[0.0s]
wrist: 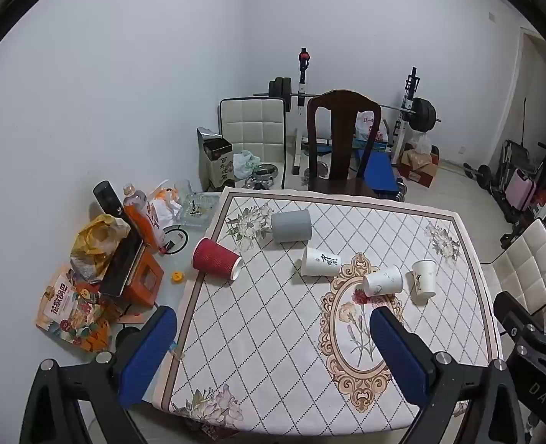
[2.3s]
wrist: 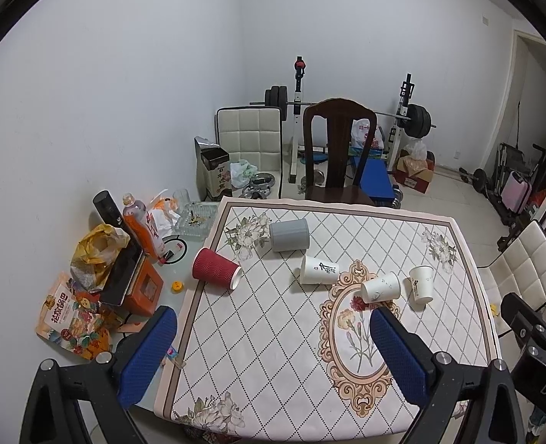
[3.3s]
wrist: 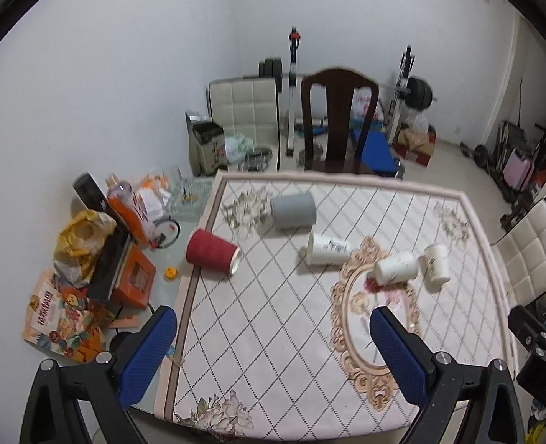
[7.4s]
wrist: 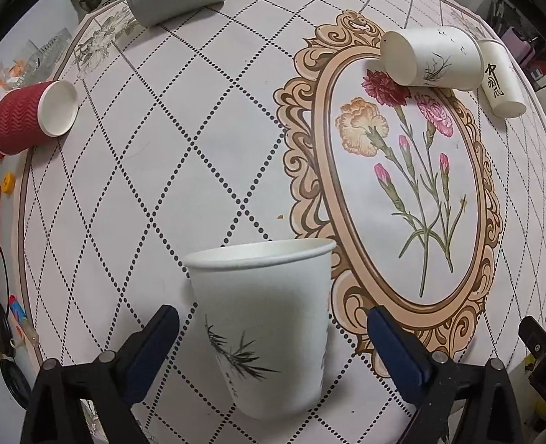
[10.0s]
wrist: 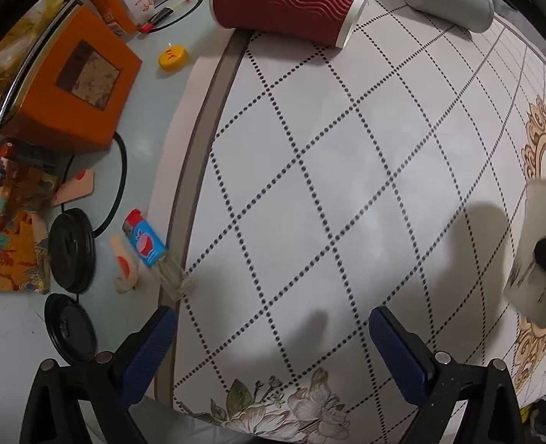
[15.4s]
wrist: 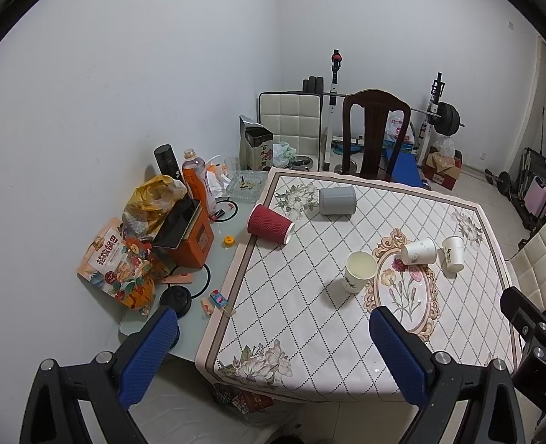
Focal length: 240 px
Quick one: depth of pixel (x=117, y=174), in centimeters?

49.0 centimeters.

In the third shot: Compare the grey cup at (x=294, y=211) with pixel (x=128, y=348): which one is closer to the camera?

Pixel (x=128, y=348).

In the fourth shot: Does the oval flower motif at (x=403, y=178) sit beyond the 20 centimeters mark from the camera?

No.

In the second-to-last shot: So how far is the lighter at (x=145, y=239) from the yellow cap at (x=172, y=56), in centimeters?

17.9 centimeters.

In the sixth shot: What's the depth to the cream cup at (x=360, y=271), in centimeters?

47.3 centimeters.

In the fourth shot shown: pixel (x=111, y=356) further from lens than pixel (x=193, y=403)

No.

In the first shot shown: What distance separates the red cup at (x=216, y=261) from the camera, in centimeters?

55.1 centimeters.

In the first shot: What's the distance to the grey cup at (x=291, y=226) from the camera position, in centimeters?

61.7 centimeters.

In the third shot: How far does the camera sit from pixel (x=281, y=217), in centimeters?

55.9 centimeters.

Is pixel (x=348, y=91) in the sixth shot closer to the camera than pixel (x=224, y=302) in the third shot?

No.

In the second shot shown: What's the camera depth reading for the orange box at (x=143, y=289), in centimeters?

50.0 centimeters.

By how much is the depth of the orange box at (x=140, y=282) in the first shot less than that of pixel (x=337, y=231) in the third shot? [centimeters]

11.1 centimeters.

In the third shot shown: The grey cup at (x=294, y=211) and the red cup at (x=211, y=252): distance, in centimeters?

21.3 centimeters.

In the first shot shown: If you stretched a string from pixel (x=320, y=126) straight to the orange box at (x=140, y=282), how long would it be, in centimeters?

229.9 centimeters.

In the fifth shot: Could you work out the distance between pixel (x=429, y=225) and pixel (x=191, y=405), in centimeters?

25.2 centimeters.

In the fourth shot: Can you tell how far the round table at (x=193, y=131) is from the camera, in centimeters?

16.5 centimeters.

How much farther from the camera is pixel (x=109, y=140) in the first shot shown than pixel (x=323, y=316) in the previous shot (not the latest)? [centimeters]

39.1 centimeters.

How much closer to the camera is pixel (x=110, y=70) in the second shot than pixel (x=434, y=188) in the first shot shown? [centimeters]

156.0 centimeters.

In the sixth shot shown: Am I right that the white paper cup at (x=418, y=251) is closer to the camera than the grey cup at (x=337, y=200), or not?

Yes.

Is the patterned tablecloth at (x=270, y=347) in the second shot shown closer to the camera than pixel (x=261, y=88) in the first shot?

Yes.

